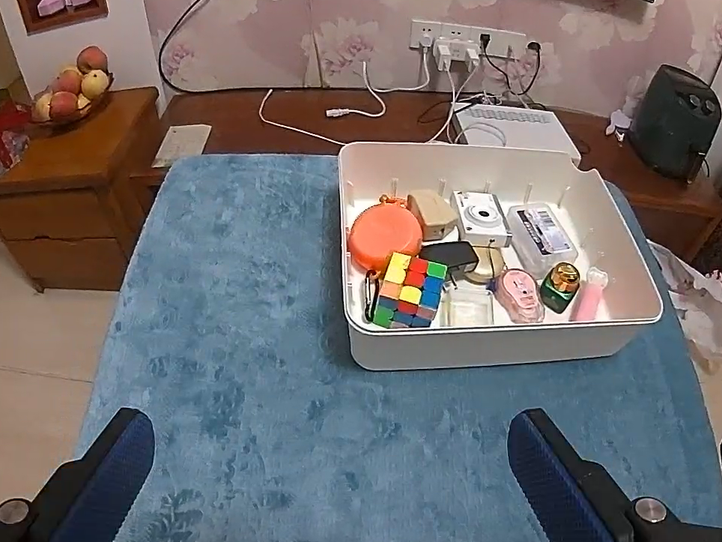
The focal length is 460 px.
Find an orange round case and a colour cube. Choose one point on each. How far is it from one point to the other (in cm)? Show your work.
Orange round case: pixel (386, 234), depth ≈ 45.9 cm
Colour cube: pixel (408, 291), depth ≈ 40.4 cm
Difference in the image plane ≈ 5.9 cm
Depth difference = 45.9 − 40.4 = 5.5 cm
Straight-line distance = √(difference in the image plane² + depth difference²) = √(5.9² + 5.5²) = 8.1 cm
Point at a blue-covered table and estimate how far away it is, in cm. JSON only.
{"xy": [288, 460], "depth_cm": 36.8}
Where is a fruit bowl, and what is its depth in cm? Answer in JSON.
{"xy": [73, 89], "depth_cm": 94.4}
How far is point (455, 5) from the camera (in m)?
1.02
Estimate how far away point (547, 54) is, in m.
1.09
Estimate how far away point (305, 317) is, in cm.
45.3
